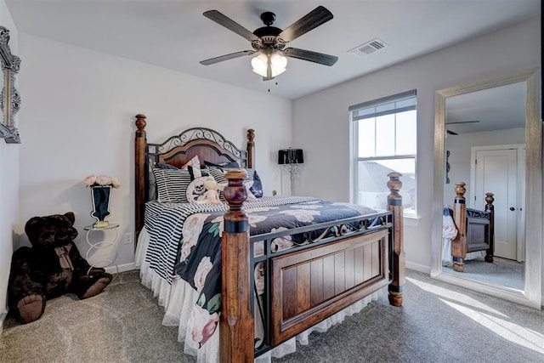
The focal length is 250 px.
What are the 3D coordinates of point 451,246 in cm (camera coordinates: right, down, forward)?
(198, 72, 281)

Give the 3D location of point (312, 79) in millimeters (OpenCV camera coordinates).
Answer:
(588, -1485, 3707)

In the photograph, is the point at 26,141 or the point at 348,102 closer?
the point at 26,141

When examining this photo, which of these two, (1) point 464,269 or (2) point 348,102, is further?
(2) point 348,102

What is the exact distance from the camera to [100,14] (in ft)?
7.27

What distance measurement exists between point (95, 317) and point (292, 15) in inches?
118

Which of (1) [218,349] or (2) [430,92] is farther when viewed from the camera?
(2) [430,92]

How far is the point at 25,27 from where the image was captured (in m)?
2.41

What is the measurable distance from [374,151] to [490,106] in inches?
53.5

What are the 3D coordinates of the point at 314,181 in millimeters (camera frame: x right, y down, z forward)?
(731, 0, 4336)

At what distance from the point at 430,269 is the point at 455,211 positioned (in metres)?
0.73

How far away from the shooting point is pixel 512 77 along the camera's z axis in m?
2.36

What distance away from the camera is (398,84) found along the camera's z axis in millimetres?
3230

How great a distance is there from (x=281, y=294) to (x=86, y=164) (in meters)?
2.67

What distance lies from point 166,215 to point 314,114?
303cm

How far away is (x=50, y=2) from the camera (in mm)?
2078

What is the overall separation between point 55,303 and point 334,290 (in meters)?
2.41

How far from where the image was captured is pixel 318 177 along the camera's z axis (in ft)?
14.1

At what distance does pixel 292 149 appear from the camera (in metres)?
4.55

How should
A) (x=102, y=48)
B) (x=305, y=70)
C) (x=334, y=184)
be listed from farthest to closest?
1. (x=334, y=184)
2. (x=305, y=70)
3. (x=102, y=48)

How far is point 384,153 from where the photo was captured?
3.55m

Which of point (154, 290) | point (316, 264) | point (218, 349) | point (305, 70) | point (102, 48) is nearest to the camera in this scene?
point (218, 349)

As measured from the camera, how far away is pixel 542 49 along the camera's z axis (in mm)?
1800
